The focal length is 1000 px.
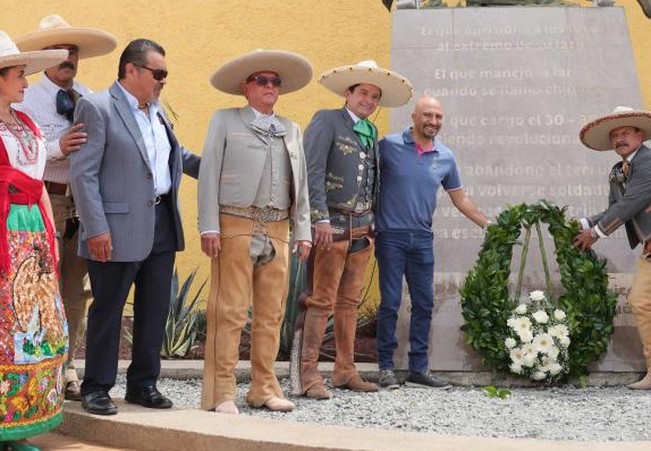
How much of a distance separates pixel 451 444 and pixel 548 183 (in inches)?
131

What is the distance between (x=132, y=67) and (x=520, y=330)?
2.88 meters

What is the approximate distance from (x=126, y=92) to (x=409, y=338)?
8.03 feet

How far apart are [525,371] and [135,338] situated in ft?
8.32

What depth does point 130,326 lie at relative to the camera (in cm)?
819

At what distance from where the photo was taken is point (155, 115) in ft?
15.8

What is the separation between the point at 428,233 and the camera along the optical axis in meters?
6.01

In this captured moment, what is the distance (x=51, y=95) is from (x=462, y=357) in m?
3.05

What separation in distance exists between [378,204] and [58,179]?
1.95 metres

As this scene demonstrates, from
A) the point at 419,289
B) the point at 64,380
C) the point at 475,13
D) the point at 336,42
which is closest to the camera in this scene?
the point at 64,380

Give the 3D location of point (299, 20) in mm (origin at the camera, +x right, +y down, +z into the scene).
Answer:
(-261, -2097, 10216)

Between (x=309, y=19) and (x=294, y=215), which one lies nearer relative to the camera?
(x=294, y=215)

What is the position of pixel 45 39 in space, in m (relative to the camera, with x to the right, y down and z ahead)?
(-1.42, -0.95, 5.08)

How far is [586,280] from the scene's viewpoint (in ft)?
20.5

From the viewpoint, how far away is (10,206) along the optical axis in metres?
4.10

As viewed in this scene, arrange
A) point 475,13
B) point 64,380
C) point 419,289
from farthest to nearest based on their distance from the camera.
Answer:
point 475,13
point 419,289
point 64,380

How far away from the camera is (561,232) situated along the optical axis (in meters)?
6.28

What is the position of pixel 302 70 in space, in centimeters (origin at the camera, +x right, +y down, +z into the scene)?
(-12, -80, 517)

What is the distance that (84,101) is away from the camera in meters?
4.59

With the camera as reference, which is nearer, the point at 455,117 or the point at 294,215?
the point at 294,215

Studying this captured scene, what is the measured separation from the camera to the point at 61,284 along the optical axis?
5027 millimetres

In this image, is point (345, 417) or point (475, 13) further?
point (475, 13)

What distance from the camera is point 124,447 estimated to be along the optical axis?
4361mm
